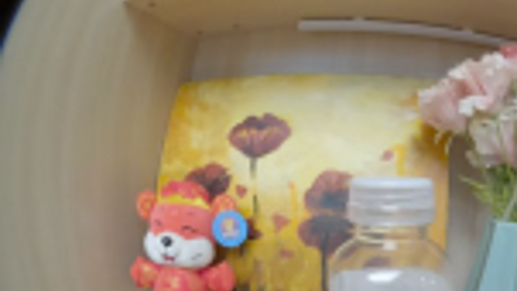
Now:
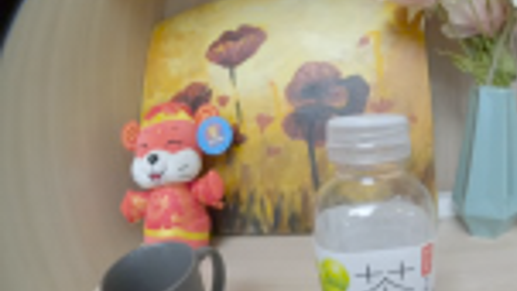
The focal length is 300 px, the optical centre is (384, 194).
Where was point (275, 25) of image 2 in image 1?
[300, 121]
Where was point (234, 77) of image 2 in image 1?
[255, 168]
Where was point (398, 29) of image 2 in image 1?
[423, 145]
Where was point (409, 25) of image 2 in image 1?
[434, 144]
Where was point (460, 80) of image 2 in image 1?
[478, 197]
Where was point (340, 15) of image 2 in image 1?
[367, 123]
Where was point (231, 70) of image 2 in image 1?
[252, 160]
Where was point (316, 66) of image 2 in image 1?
[337, 176]
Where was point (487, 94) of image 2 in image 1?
[503, 227]
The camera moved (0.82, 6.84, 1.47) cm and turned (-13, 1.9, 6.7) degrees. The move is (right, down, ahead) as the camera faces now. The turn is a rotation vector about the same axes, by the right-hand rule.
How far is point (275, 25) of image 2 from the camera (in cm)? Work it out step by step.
Same point in image 1: (300, 121)
Lens distortion: too large to triangulate
Depth ≈ 37.8 cm
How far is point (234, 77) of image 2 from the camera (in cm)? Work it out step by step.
Same point in image 1: (255, 168)
Lens distortion: too large to triangulate
Depth ≈ 38.6 cm
